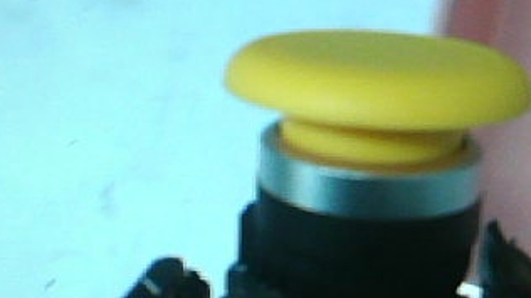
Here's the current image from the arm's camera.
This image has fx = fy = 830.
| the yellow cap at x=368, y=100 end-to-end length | 1.3 inches. |
